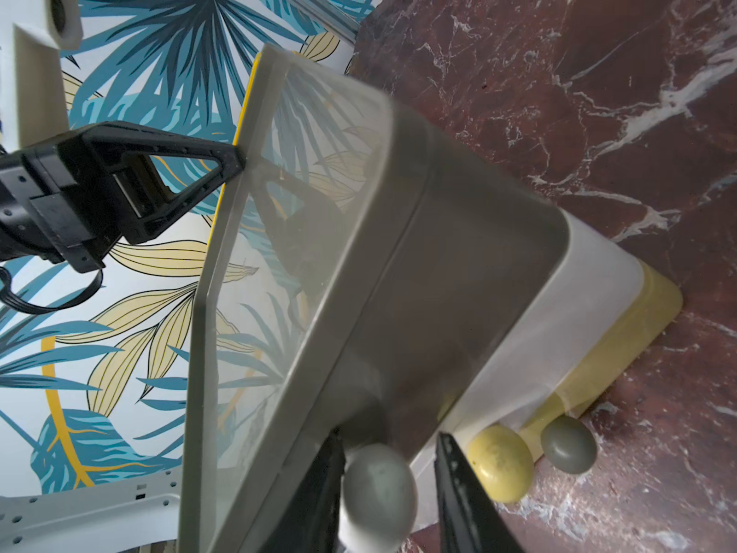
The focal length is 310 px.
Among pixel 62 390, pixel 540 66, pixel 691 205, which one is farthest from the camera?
pixel 62 390

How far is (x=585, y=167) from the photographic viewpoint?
0.744 feet

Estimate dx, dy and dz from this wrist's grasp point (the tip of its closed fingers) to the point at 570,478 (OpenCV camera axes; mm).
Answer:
(131, 78, 108)

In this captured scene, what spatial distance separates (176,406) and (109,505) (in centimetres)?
35.8

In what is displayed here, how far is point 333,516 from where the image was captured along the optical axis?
78mm

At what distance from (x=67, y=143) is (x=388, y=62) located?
471 millimetres

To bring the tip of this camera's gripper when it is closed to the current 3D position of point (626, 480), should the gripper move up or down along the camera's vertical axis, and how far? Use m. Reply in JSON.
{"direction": "down", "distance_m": 0.066}

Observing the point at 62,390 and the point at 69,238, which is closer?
the point at 69,238

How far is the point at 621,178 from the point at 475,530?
24.0 cm

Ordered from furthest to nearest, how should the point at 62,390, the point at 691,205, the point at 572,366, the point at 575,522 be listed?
the point at 62,390, the point at 575,522, the point at 691,205, the point at 572,366

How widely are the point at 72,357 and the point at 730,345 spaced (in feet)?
2.68

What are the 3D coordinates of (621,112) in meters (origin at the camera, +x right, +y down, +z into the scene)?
(0.183, -0.111, 0.212)

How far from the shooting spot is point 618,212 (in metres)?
0.20

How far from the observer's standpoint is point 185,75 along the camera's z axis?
22.80 inches

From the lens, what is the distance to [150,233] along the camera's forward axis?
8.65 inches

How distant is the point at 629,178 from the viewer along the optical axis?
20.1 cm

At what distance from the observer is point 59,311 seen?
546 mm

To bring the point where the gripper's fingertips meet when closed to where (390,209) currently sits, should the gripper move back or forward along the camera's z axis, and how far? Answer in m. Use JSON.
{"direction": "back", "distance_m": 0.033}

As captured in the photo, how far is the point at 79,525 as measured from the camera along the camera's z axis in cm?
31.5

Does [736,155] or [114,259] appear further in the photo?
[114,259]

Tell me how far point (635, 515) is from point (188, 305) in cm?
69.2

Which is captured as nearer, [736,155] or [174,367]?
[736,155]

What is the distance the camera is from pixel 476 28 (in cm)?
34.8

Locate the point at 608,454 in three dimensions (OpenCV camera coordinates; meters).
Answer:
(0.152, 0.105, 0.189)

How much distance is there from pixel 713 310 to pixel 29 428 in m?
0.88

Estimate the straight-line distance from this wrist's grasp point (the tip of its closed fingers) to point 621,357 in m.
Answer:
0.16

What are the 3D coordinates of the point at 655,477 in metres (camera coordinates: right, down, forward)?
(0.165, 0.107, 0.170)
